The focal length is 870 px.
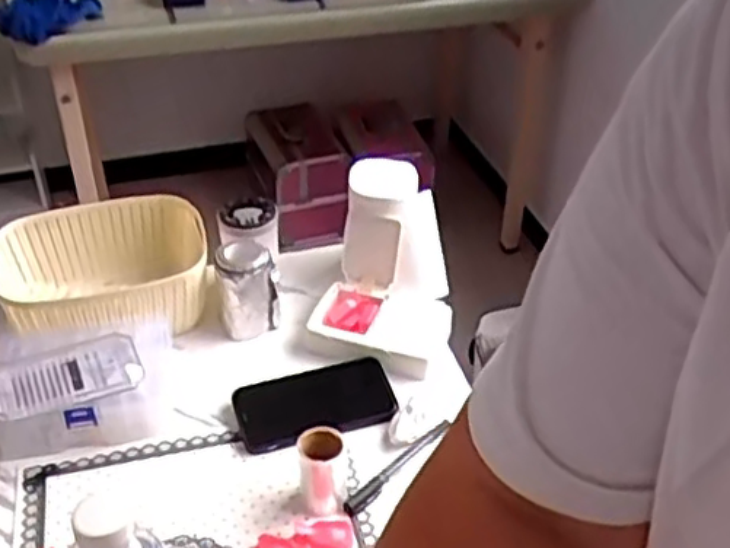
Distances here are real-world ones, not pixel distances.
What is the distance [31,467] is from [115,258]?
0.918 feet

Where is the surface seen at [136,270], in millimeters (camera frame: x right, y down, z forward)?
(-265, -4, 1015)

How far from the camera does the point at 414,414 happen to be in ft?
2.66

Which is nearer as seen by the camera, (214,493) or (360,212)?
(214,493)

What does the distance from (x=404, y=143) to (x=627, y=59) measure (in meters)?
0.59

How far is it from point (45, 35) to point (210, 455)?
1.04m

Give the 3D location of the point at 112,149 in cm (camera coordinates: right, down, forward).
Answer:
(-67.5, -33.4, 235.1)

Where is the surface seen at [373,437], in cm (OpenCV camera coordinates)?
(0.8, 15.4, 81.7)

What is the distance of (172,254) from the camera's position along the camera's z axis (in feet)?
3.37

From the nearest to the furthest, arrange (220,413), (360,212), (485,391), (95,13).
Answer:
(485,391)
(220,413)
(360,212)
(95,13)

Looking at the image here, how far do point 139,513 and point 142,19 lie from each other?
1209mm

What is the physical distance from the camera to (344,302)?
3.069 ft

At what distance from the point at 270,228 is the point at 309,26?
0.88 m

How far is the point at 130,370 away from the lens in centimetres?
78.9

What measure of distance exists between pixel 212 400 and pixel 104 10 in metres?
1.09

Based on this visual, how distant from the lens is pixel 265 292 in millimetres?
901

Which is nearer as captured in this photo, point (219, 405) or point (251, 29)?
point (219, 405)

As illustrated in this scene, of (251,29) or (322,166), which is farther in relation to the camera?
(322,166)

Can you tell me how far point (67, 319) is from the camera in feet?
2.77

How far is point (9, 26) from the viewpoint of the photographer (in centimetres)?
157.5

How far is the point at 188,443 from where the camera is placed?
0.82 m

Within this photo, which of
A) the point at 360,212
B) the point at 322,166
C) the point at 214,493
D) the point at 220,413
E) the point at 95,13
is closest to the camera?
the point at 214,493

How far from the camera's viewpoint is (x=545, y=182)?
7.099 feet
